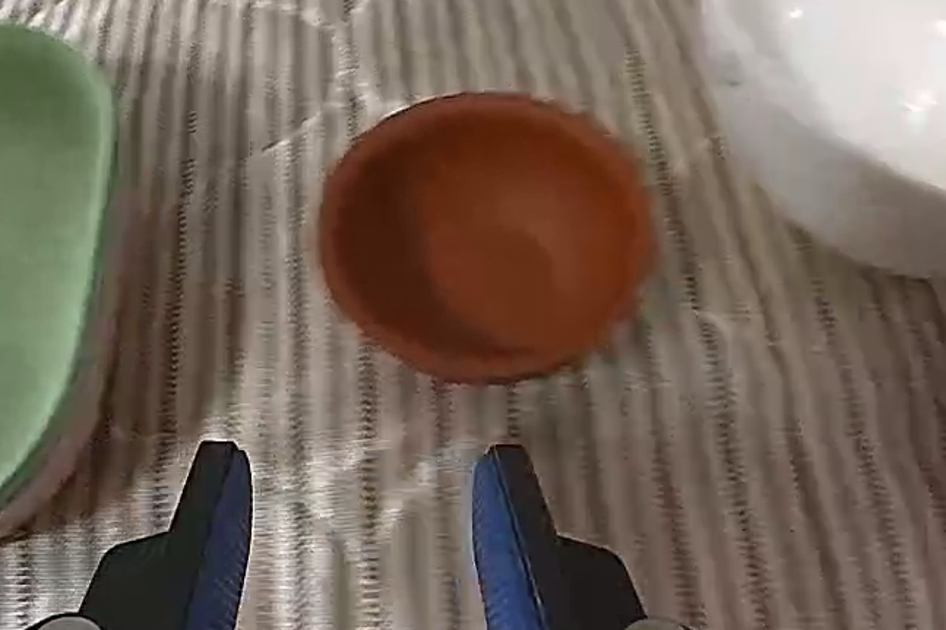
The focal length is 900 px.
In the wrist camera image, does the big white ceramic bowl located at (923, 73) need to be moved right or left to be at the larger terracotta-brown round bowl located at (487, 234)?
=> left
From this view, does the larger terracotta-brown round bowl located at (487, 234) appear narrower than 3 cm?
=> nope
Moving the larger terracotta-brown round bowl located at (487, 234) toward the big white ceramic bowl located at (923, 73): up or down, as seen in the picture?
=> up
